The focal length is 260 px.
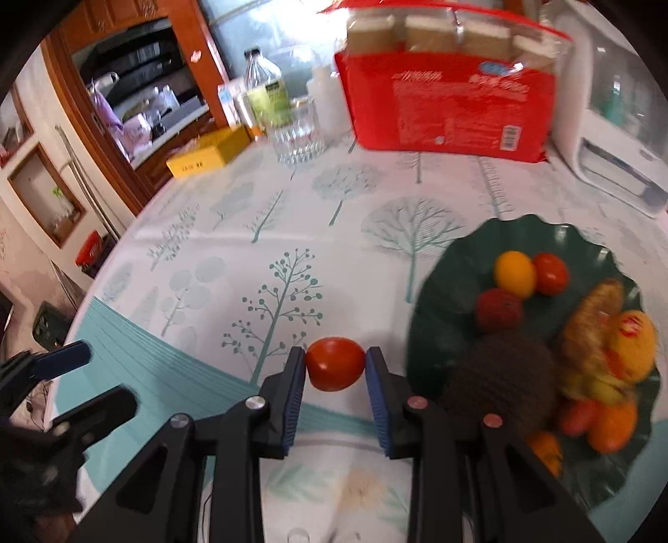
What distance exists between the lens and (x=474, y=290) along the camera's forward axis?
16.0cm

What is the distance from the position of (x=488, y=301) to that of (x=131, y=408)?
21.1 centimetres

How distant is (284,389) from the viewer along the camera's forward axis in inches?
3.36

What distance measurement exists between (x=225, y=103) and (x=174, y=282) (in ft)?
1.46

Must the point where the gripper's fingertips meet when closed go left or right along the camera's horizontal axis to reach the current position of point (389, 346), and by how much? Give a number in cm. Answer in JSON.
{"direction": "right", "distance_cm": 3.6}

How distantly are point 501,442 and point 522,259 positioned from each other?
5.47 inches

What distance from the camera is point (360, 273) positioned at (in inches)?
8.10

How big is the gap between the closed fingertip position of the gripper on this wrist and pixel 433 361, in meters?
0.06

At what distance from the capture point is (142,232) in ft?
1.19

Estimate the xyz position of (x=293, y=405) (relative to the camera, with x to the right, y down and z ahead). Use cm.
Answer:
(-1.5, 4.2, 8.3)

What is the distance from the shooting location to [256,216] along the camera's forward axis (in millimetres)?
282

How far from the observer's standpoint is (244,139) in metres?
0.43

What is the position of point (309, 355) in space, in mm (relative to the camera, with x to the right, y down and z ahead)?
(-12, 32, 118)

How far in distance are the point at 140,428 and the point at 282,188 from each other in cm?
32.1

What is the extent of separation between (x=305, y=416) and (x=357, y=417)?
34mm

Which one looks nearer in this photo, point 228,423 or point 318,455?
point 228,423

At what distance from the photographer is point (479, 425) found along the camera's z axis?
64 millimetres

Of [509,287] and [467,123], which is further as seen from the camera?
[467,123]

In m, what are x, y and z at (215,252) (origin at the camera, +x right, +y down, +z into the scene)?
(-0.135, -0.039, 0.264)

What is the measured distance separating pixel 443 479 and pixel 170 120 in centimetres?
170.9

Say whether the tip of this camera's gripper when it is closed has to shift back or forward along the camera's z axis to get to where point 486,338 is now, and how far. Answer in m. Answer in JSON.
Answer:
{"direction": "back", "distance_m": 0.020}

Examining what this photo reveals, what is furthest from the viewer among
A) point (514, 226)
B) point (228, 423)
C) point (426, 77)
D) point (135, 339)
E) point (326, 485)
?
point (135, 339)

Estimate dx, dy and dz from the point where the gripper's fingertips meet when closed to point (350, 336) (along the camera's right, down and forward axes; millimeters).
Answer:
(10, -2, 49)

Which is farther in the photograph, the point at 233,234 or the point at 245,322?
the point at 233,234

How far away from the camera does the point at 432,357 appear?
5.38 inches

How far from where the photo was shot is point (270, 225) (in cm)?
26.7

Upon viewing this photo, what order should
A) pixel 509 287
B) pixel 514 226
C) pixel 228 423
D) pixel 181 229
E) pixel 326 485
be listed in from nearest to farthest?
pixel 228 423, pixel 326 485, pixel 509 287, pixel 514 226, pixel 181 229
